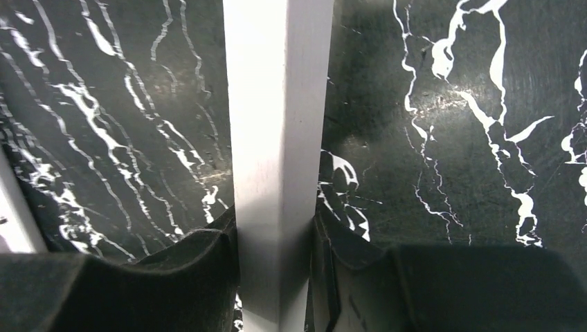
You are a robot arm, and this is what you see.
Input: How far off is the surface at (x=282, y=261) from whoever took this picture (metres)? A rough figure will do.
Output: around 0.10 metres
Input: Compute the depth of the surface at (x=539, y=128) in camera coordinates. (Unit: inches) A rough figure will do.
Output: around 7 inches
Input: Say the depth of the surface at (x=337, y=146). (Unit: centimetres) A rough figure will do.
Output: around 20 centimetres
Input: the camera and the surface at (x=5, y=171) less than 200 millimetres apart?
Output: no
